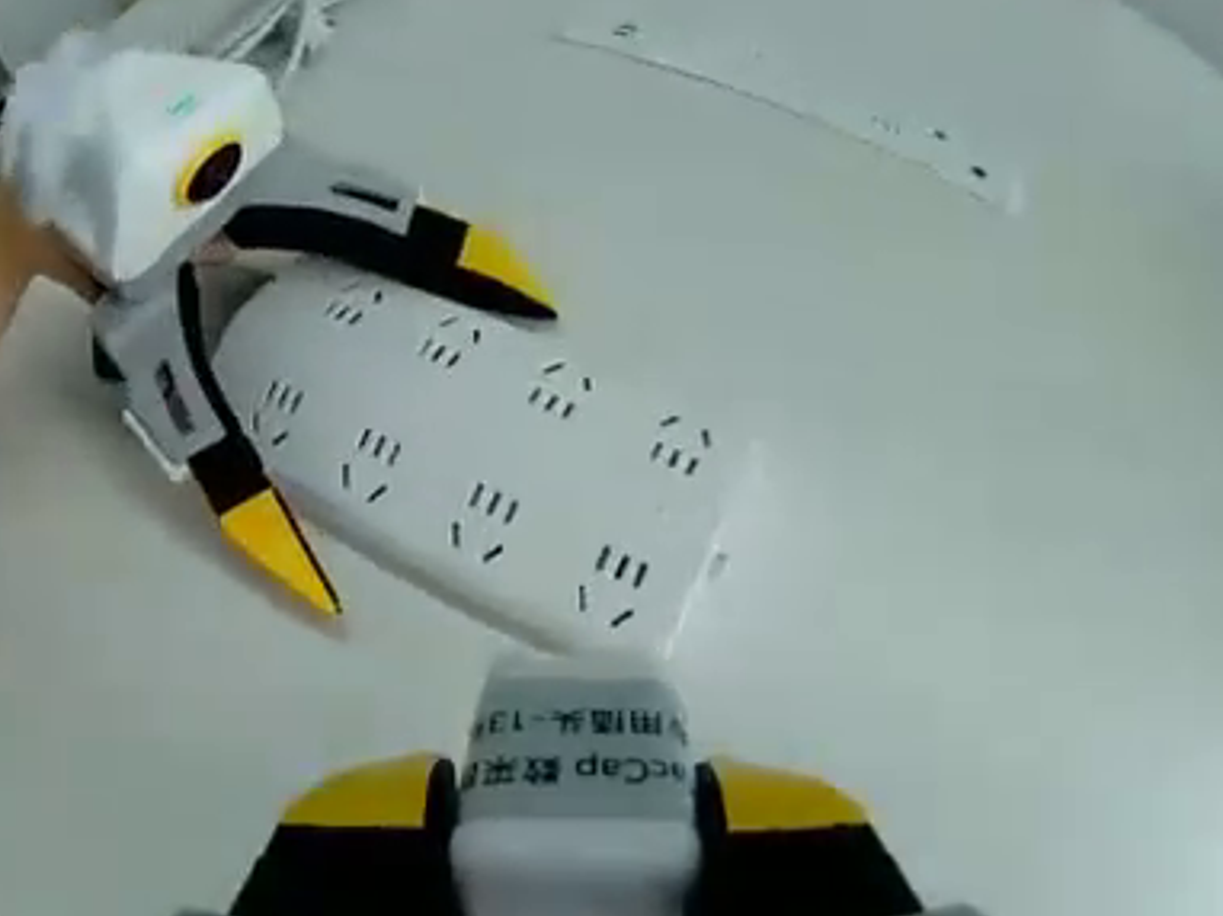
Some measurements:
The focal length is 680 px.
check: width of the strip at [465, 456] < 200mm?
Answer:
Yes.
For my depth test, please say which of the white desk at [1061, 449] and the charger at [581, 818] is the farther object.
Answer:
The white desk.
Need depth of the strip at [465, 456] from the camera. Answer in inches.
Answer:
Approx. 8.8in.
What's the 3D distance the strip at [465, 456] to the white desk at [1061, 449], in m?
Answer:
Approx. 0.267m.
